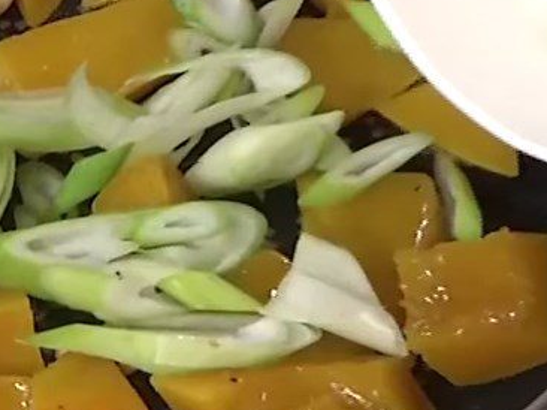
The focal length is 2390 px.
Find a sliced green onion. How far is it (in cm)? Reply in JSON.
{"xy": [183, 343], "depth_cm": 45.3}
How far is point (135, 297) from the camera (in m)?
0.463
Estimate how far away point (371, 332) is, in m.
0.458
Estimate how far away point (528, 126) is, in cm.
44.7
